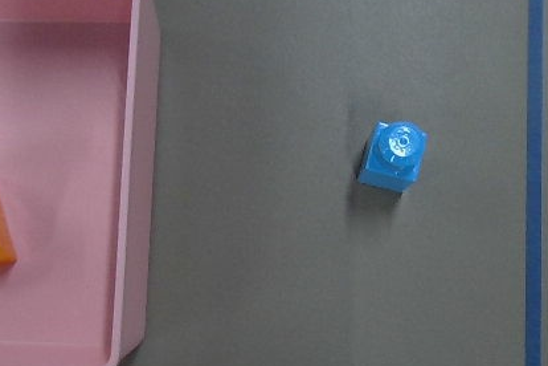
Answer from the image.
<question>Grasp planning: width of the small blue block in inches? Digits only.</question>
<answer>1.3</answer>
